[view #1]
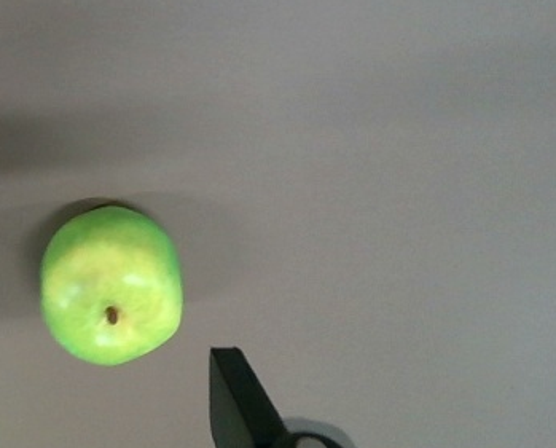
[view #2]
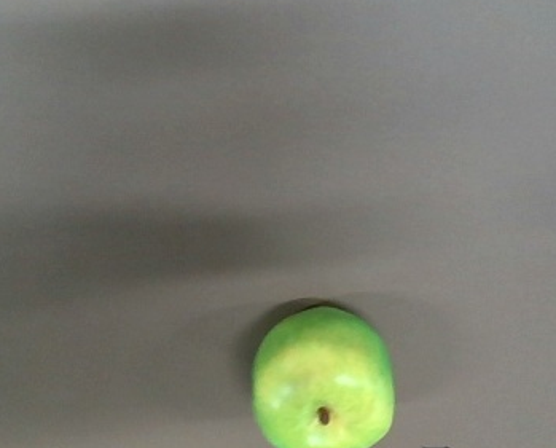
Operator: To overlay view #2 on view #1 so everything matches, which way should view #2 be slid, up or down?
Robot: up
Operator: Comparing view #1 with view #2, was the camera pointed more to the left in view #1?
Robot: no
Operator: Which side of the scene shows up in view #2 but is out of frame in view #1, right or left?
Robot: left
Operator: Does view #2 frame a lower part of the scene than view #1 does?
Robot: no
